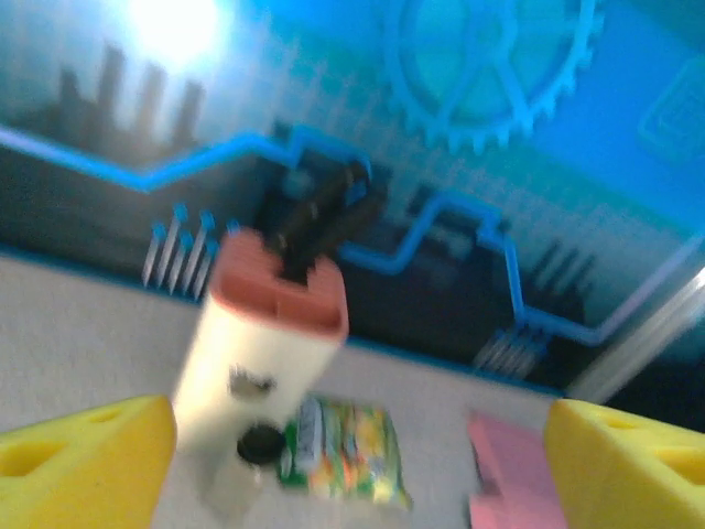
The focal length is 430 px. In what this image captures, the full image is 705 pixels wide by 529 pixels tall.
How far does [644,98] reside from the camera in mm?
587

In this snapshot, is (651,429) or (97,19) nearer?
(651,429)

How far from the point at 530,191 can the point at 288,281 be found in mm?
420

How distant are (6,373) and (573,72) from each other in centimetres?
74.5

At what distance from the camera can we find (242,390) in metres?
0.402

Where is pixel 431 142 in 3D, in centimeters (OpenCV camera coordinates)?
(10.6, -16.4, 57.9)

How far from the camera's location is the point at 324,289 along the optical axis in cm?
43.6

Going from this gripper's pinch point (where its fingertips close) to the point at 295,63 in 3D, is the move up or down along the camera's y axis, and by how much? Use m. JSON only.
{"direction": "up", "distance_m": 0.269}

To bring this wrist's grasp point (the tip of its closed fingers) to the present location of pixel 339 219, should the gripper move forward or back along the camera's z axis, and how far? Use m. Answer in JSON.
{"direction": "forward", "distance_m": 0.307}

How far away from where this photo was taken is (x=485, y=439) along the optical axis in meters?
0.632

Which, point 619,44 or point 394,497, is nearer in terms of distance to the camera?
point 394,497

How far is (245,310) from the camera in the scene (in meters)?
0.359

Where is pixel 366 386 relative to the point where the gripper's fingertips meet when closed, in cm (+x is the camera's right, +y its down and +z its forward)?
(2.0, 15.0, 55.4)

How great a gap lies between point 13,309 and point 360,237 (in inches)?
17.43

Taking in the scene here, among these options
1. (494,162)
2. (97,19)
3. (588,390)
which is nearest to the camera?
(97,19)

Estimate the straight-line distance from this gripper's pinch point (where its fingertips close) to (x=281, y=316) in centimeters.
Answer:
30.5

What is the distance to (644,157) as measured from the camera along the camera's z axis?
63.8 cm

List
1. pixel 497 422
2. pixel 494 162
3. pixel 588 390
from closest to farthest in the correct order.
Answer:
pixel 494 162 < pixel 497 422 < pixel 588 390

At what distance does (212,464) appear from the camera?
0.448m

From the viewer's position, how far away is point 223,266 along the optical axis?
398 millimetres

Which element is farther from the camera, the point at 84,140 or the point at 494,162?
the point at 494,162

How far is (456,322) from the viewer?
763 mm

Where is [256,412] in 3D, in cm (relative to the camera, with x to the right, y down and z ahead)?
(-9.5, 14.7, 42.2)

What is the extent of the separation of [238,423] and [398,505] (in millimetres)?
224

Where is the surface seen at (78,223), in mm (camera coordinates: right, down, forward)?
(-363, -54, 564)

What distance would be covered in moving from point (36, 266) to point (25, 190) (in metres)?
0.100

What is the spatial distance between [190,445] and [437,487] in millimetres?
316
